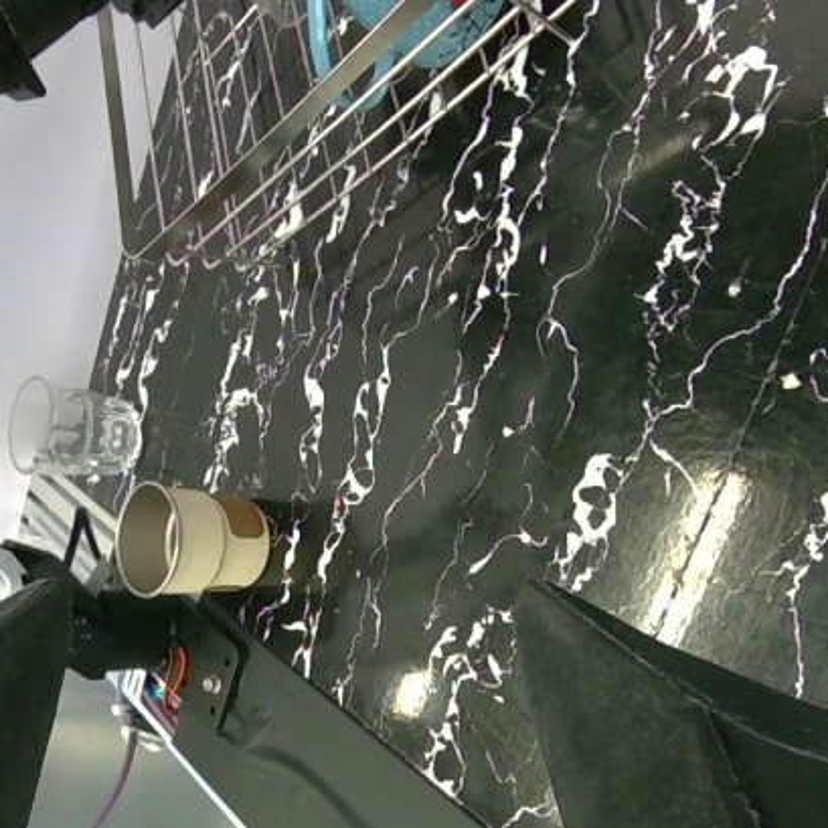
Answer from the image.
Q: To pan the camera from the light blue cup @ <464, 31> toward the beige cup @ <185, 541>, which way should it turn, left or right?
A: Left.
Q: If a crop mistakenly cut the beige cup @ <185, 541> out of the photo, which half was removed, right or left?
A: Left.
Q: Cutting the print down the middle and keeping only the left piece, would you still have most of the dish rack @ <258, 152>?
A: Yes.
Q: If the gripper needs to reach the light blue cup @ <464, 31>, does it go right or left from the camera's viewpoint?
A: Right.
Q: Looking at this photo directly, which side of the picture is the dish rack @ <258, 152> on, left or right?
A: Left.
